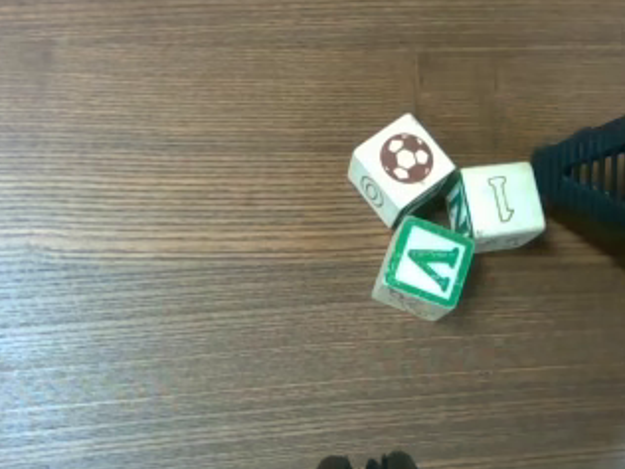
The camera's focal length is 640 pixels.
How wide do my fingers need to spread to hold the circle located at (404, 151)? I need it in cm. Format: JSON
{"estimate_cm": 2.1}

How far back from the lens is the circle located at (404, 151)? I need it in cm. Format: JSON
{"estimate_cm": 25.5}

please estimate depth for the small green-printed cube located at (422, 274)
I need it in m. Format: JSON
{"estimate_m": 0.244}

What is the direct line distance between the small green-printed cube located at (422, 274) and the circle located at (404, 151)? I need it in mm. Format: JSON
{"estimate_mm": 50}

